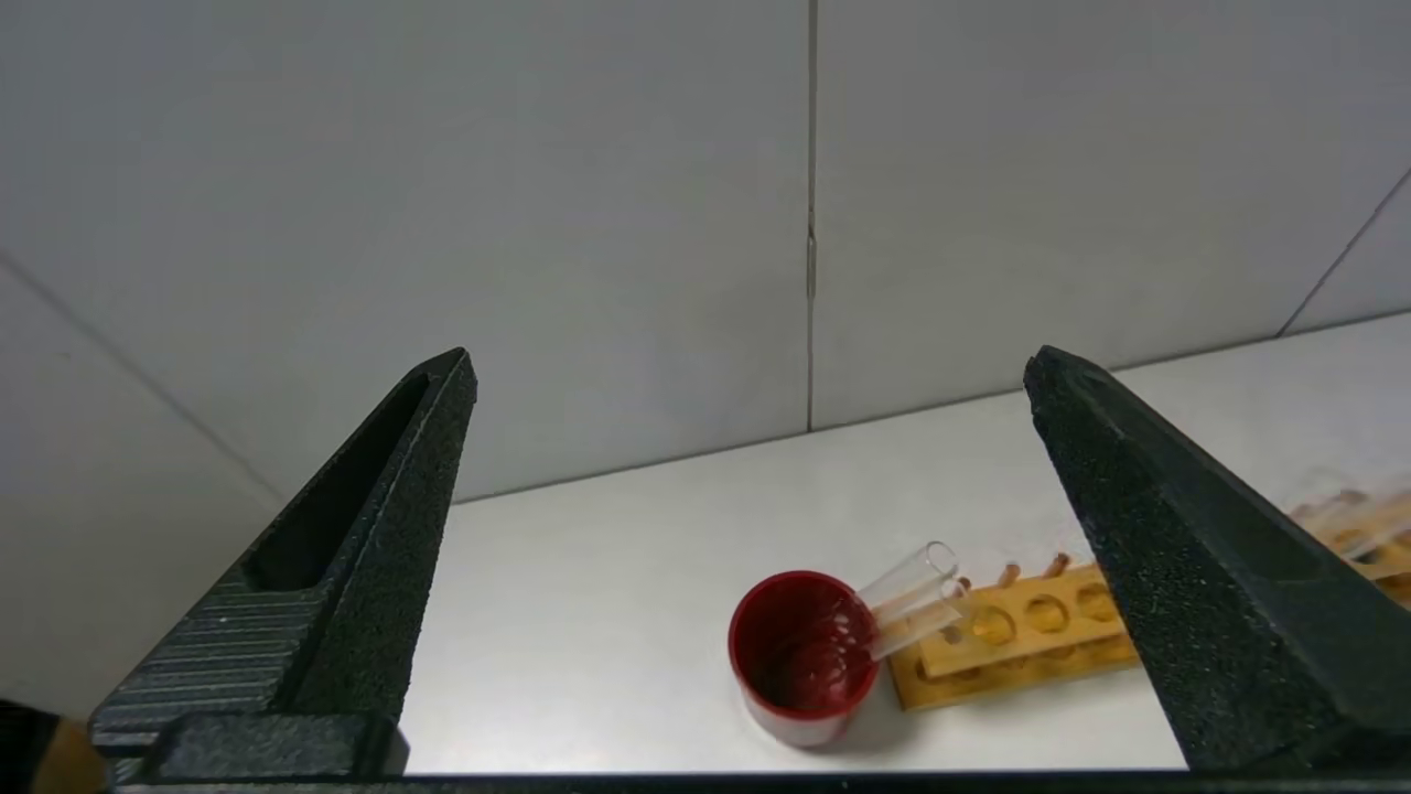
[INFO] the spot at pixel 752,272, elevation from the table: 18 cm.
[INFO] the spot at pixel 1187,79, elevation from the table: 25 cm.
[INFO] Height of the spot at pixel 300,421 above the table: 13 cm.
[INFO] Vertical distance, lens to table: 48 cm.
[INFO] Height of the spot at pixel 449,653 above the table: 0 cm.
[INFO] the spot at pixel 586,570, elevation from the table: 0 cm.
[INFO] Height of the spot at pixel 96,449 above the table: 15 cm.
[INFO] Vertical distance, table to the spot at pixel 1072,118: 24 cm.
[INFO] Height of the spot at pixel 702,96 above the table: 30 cm.
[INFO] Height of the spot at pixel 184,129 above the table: 33 cm.
